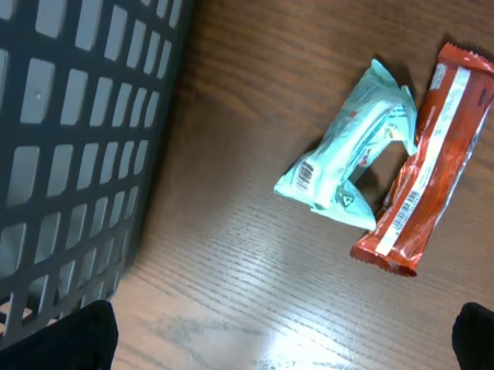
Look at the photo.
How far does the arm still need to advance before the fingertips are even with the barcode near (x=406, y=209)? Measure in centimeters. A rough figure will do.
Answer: 16 cm.
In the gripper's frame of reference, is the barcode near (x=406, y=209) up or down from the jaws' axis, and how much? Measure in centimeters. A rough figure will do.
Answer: 5 cm down.
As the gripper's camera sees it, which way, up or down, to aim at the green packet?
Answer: Up.
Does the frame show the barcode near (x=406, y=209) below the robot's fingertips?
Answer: No.
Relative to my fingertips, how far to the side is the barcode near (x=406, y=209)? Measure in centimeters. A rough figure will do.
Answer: 9 cm to the right.
